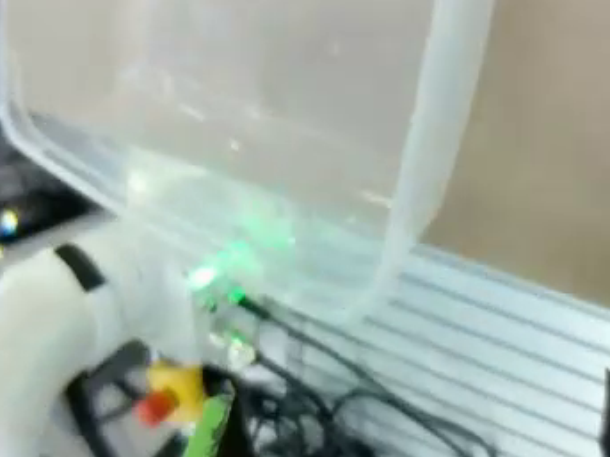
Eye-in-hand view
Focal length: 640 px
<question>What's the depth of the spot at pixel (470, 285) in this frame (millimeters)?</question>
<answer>About 533 mm.</answer>
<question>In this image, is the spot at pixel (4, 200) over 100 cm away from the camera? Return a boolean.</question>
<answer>True</answer>
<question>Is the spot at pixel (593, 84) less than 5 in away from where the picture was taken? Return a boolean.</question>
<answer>False</answer>
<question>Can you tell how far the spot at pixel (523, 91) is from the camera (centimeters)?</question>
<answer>About 31.3 cm.</answer>
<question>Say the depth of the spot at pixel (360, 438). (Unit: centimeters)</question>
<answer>About 67.4 cm.</answer>
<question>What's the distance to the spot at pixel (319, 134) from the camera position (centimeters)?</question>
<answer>About 39.9 cm.</answer>
